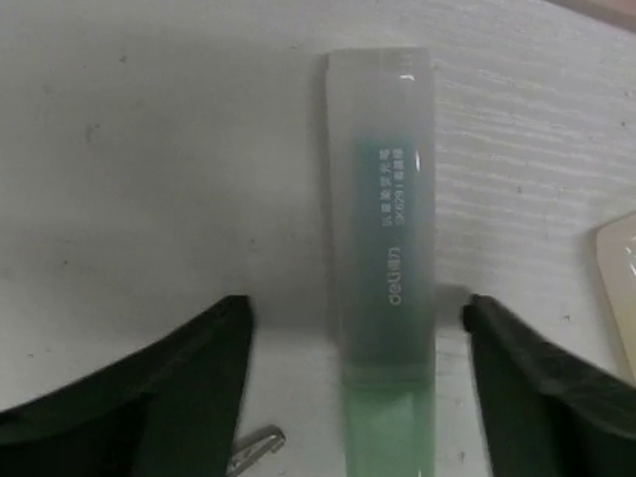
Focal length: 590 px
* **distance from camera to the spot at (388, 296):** 0.136 meters
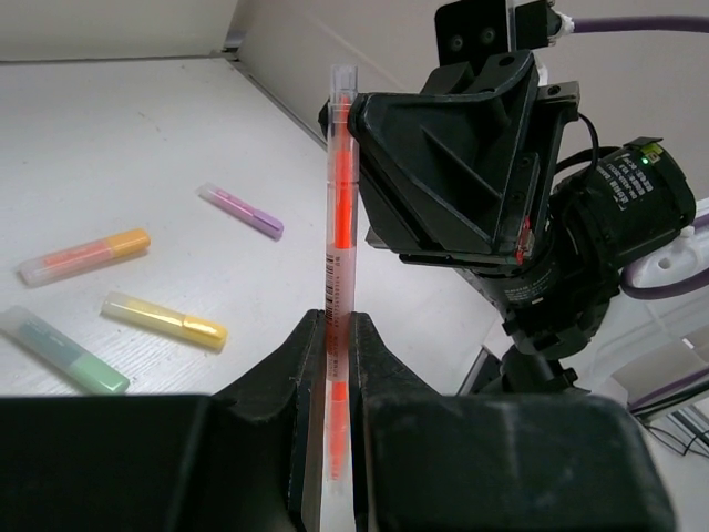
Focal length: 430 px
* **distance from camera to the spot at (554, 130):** 0.202 meters
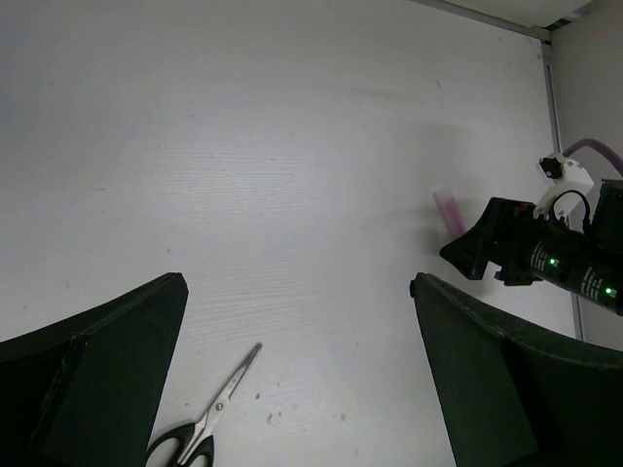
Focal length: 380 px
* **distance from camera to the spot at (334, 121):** 0.460 meters
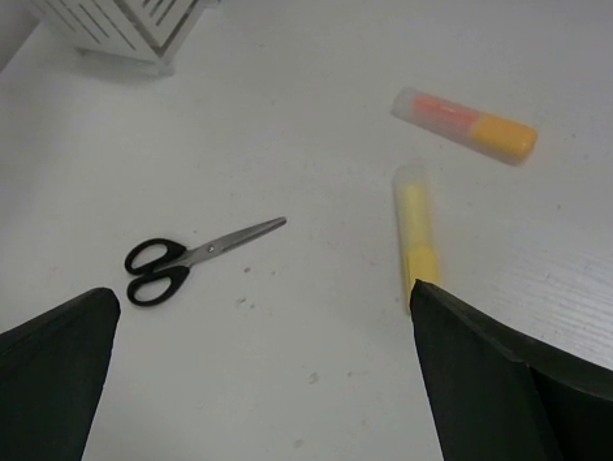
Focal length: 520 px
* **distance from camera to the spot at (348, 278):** 0.397 meters
